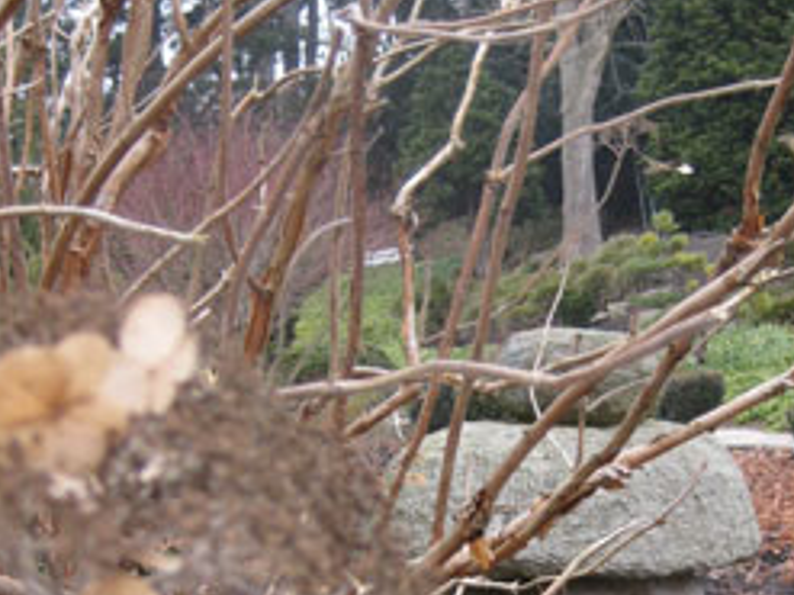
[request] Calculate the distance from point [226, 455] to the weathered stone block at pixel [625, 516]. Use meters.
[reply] As the crow flies, point [226, 455] to the weathered stone block at pixel [625, 516] is 2.22 meters.
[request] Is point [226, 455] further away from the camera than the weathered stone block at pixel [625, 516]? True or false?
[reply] False.
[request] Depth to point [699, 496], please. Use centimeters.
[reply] The camera is separated from point [699, 496] by 337 centimeters.
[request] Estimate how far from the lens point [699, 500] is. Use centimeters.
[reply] Looking through the camera, point [699, 500] is about 338 centimeters away.
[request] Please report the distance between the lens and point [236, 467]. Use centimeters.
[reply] Measured from the camera, point [236, 467] is 110 centimeters away.
